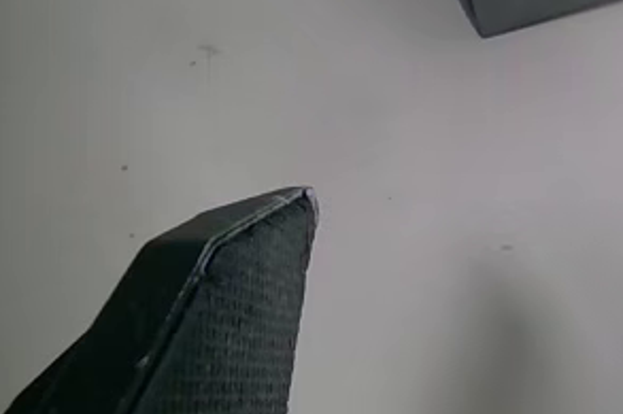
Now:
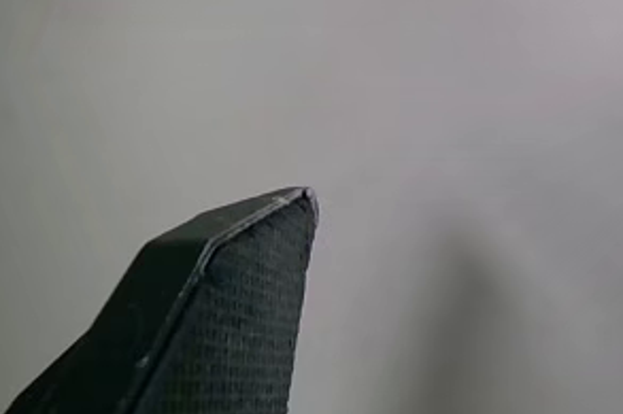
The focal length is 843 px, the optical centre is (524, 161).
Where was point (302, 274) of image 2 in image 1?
on the gripper
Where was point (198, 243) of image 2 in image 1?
on the gripper
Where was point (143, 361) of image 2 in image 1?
on the gripper
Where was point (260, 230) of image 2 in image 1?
on the gripper
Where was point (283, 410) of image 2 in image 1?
on the gripper
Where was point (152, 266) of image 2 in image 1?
on the gripper
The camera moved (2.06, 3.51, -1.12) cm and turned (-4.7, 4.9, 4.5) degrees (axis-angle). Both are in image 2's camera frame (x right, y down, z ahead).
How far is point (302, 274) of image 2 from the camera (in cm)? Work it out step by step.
Match in image 1: it moves with the camera, so can't triangulate
Depth by eye: about 9.7 cm
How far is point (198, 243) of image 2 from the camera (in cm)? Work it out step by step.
Match in image 1: it moves with the camera, so can't triangulate
Depth by eye: about 7.3 cm
